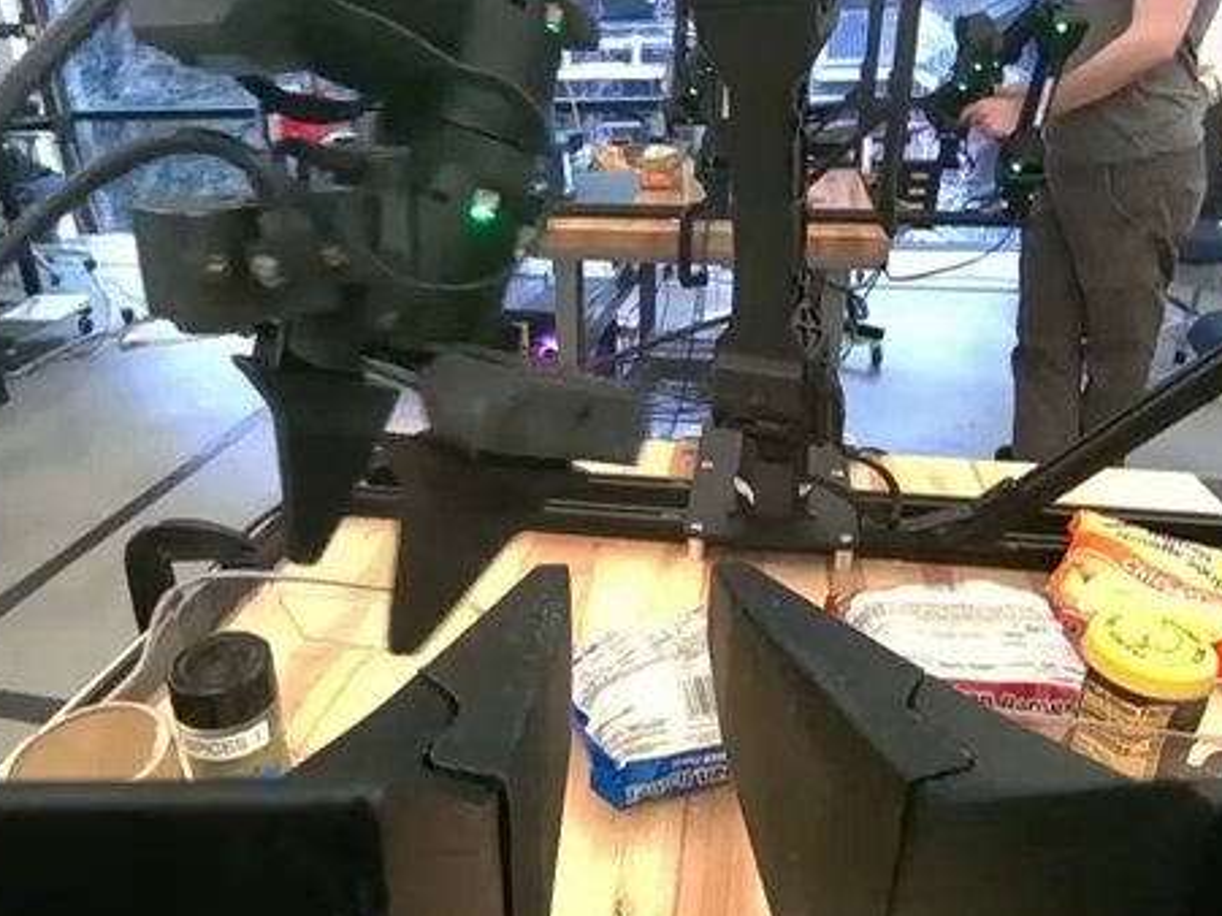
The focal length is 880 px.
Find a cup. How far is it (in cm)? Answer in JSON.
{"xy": [107, 741], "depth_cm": 33.0}
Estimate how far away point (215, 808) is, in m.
0.035
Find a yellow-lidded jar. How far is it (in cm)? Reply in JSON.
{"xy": [1147, 649], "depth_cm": 37.3}
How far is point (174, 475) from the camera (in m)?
2.809
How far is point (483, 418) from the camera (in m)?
0.209
